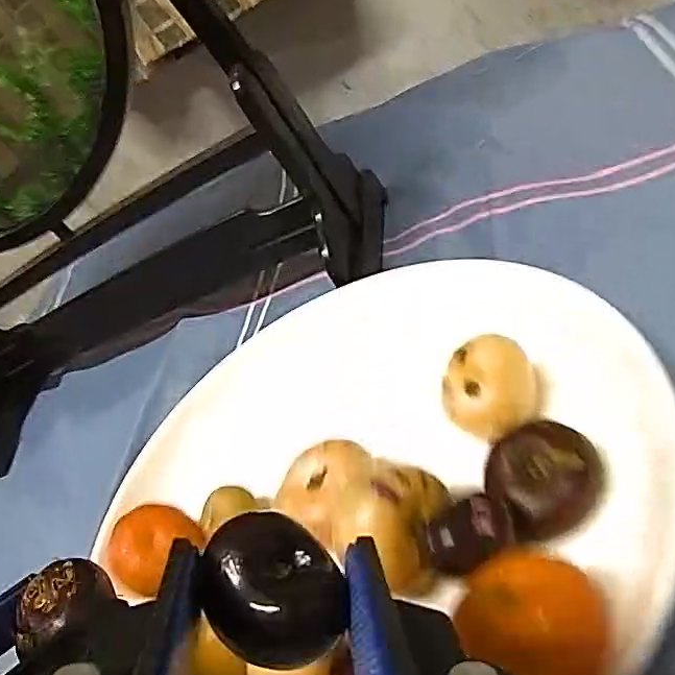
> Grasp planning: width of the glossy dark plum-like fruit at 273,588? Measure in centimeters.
My estimate is 3.2 centimeters.
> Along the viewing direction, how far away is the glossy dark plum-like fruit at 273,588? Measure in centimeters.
About 11.2 centimeters from the camera.
